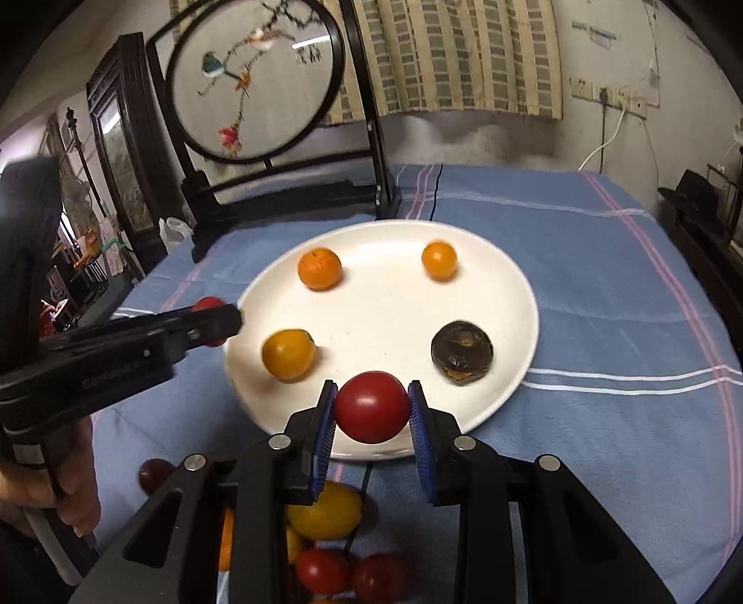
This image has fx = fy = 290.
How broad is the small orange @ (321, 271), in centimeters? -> 4.4 cm
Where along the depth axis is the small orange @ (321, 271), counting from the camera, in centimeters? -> 27.2 cm
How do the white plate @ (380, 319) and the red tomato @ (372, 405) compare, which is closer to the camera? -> The red tomato
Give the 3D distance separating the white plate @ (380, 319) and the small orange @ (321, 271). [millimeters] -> 77 mm
